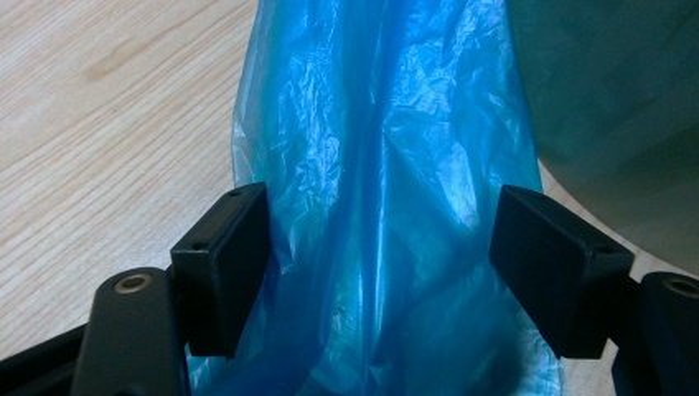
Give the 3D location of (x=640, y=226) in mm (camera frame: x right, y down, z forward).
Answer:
(86, 9, 104)

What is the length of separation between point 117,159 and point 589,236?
130mm

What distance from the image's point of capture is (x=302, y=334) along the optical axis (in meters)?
0.087

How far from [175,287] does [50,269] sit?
0.222 feet

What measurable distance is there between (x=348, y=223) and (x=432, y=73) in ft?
0.177

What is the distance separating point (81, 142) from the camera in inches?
4.55

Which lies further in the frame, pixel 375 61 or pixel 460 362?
pixel 375 61

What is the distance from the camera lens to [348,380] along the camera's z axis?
84 mm

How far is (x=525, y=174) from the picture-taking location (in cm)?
10.1

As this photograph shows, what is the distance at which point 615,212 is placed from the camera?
4.18 inches

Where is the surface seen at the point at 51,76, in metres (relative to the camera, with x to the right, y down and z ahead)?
(-0.103, -0.042, 0.123)

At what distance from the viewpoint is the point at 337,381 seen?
0.084 m

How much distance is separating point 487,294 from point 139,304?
0.078 m

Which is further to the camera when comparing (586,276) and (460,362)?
(460,362)

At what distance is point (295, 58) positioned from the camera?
10.6 cm

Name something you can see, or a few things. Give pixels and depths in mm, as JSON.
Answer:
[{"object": "blue plastic bag", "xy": [379, 205], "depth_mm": 96}]

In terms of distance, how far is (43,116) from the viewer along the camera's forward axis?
119 millimetres

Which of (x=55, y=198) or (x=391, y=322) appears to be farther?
(x=55, y=198)
